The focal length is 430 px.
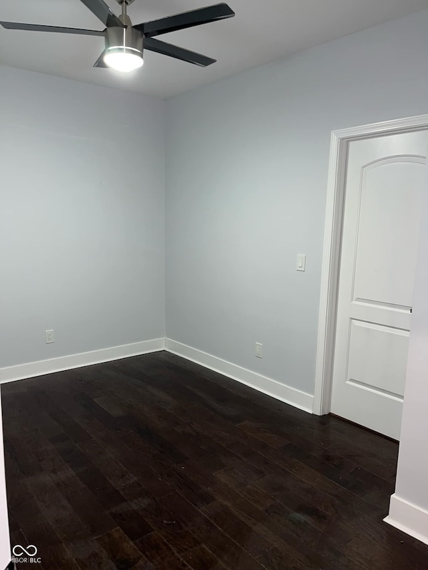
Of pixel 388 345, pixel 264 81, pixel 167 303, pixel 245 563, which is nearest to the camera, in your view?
pixel 245 563

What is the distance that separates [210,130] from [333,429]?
274 cm

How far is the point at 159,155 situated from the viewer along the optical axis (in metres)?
4.54

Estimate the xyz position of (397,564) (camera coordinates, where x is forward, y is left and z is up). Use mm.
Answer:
(1872, -790, -1203)

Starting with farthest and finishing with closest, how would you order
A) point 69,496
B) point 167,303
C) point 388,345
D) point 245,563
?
point 167,303, point 388,345, point 69,496, point 245,563

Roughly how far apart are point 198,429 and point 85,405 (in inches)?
37.0

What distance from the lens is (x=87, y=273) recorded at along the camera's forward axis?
4180mm

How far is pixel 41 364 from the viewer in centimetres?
397

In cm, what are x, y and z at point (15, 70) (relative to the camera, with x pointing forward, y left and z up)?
(356, 162, 176)

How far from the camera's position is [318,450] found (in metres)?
2.77

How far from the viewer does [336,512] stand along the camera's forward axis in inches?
86.0

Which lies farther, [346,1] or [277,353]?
[277,353]

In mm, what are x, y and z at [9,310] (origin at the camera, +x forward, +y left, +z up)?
(3766, 1769, -220)

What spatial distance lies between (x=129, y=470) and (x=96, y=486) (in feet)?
0.73

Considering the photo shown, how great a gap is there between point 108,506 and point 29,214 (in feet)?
8.40

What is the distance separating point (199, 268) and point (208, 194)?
0.72 metres

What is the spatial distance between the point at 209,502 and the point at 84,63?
322 centimetres

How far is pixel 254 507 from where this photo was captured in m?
2.22

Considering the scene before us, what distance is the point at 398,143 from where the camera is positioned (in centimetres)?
268

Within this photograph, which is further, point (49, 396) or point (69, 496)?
point (49, 396)

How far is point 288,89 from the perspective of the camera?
10.6ft

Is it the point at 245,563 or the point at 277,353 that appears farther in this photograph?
the point at 277,353

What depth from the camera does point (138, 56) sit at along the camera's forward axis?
85.9 inches
